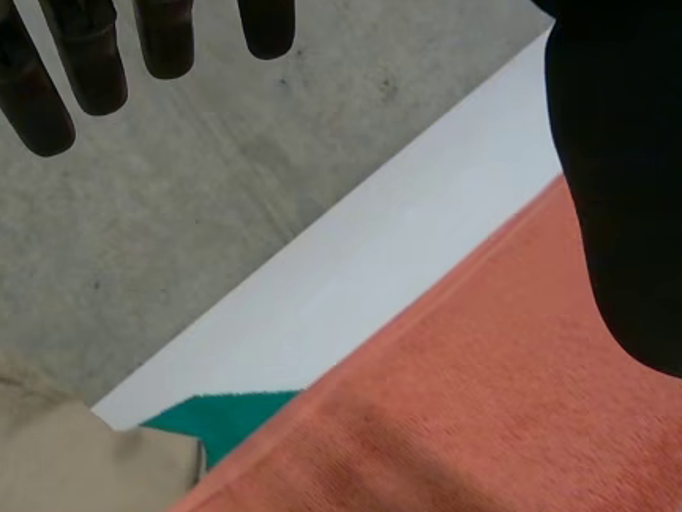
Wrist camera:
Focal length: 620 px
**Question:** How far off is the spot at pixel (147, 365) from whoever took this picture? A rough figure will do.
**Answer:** around 65 cm

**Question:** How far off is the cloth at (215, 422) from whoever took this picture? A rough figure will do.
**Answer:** around 40 cm

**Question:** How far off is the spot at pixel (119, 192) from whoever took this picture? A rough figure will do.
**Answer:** around 65 cm

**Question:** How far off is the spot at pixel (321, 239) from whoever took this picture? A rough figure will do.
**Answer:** around 67 cm

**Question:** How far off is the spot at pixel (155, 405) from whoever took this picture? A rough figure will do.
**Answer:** around 54 cm

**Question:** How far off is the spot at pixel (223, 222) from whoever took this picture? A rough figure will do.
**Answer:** around 70 cm

